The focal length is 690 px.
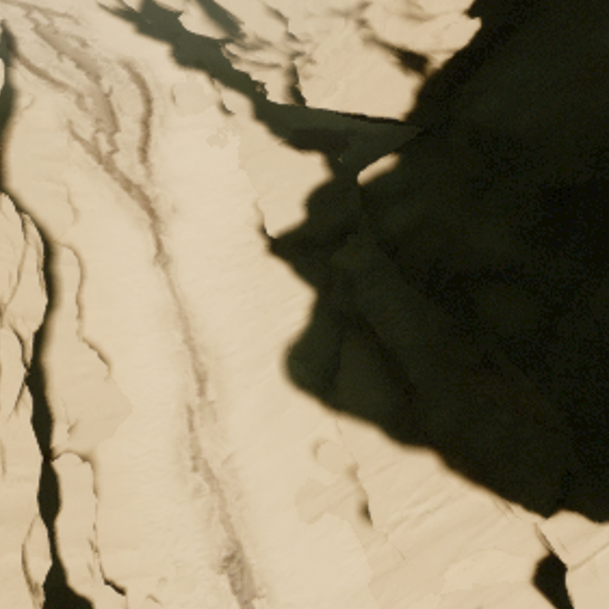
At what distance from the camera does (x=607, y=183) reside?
15.1 metres

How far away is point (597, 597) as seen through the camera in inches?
803

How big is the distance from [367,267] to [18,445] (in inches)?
500

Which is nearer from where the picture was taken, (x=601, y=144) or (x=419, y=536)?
(x=601, y=144)

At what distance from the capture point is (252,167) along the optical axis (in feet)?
94.5

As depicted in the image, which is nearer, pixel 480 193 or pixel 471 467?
pixel 480 193

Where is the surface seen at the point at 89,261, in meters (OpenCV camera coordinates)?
(-7.62, -1.81, 26.09)

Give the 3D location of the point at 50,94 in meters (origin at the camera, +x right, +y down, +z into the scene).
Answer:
(-10.38, -8.84, 28.64)

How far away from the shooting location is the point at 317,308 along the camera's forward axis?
26.0 m

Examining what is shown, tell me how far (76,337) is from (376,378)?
9.85 m

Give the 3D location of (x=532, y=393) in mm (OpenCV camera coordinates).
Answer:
(7272, 2652, 22238)

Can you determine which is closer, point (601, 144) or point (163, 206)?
point (601, 144)

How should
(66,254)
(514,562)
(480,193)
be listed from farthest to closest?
(66,254) > (514,562) > (480,193)

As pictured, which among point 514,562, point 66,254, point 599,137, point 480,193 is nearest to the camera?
point 599,137

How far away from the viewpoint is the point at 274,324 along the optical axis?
2600 cm

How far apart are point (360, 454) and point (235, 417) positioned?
468 cm

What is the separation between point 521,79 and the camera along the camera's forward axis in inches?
666

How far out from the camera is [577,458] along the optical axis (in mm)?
19559

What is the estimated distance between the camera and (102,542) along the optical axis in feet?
74.0

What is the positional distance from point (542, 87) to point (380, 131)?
1288cm

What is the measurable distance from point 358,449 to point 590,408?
9.26 metres

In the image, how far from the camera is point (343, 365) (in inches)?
962

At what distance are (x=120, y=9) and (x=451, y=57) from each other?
17608 mm
